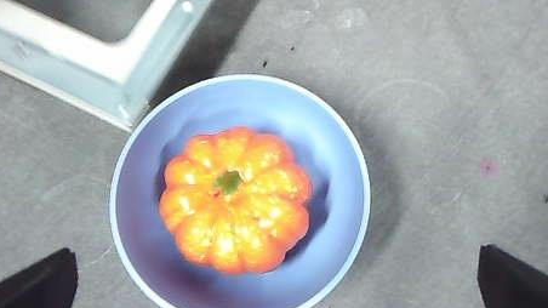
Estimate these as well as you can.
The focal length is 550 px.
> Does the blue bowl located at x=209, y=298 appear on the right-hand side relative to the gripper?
no
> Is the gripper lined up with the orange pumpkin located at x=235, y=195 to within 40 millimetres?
no
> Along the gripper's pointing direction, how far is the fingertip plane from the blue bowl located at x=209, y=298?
13.4 centimetres
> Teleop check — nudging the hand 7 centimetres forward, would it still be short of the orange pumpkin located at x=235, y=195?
yes
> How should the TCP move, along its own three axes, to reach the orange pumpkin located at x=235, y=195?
left by 2.2 centimetres / down by 6.0 centimetres / forward by 14.8 centimetres
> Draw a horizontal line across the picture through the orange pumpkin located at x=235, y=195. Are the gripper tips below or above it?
below
